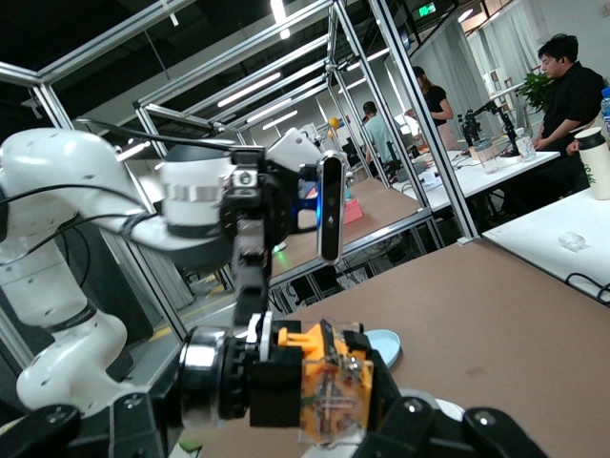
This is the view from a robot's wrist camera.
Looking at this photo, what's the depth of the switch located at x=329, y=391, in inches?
About 4.9 inches
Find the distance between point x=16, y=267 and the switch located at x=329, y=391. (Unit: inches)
About 25.5 inches
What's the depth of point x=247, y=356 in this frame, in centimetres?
About 12.9 centimetres
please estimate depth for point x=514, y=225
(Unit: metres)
About 1.273 metres
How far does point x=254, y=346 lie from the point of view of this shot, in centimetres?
About 13.0 centimetres
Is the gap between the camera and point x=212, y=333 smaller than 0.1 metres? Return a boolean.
False
